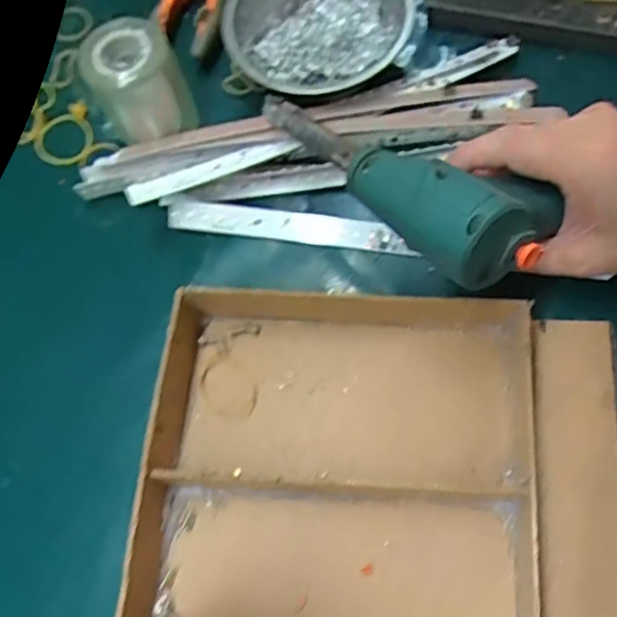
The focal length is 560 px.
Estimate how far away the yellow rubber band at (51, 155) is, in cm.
40.4
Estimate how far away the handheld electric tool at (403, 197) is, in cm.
28.9
